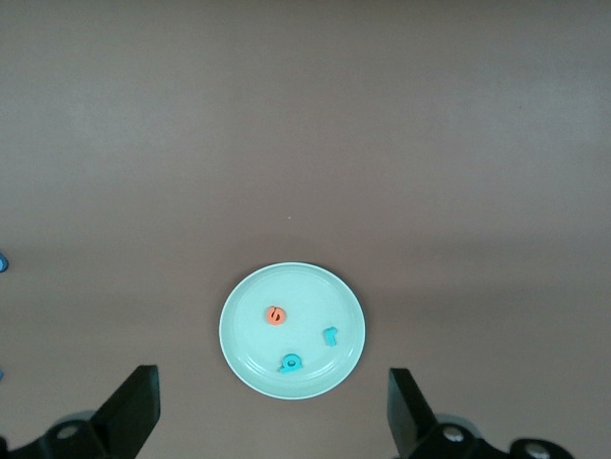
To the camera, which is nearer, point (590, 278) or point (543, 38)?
point (543, 38)

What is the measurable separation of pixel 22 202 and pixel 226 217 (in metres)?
0.277

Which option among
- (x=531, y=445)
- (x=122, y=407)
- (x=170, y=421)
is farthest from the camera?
(x=170, y=421)

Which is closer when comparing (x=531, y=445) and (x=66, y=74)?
(x=531, y=445)

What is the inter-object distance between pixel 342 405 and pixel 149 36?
0.566 metres

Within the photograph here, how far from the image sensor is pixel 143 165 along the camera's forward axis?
0.513 meters

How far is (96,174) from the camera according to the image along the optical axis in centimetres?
51.4

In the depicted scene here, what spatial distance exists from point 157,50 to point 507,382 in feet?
2.172

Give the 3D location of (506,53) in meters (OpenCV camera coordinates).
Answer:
(0.253, -0.221, 0.491)

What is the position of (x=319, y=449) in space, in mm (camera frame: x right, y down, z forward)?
(20, 333, 584)

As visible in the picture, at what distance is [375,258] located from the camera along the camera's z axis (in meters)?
0.534

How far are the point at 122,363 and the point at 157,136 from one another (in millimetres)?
329

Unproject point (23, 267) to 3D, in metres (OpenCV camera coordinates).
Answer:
(-0.393, 0.053, 0.536)

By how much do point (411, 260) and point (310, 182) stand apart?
0.176 meters

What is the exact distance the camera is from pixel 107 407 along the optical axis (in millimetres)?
117

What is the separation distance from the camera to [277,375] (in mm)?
556

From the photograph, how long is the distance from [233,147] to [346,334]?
0.297 meters

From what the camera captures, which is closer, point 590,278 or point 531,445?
point 531,445

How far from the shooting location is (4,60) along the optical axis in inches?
19.33

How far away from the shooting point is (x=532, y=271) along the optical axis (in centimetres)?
53.7

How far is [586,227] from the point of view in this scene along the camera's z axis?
527mm

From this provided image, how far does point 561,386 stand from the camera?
565mm

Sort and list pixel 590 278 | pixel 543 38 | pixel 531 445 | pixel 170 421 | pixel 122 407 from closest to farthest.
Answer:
pixel 531 445
pixel 122 407
pixel 543 38
pixel 590 278
pixel 170 421
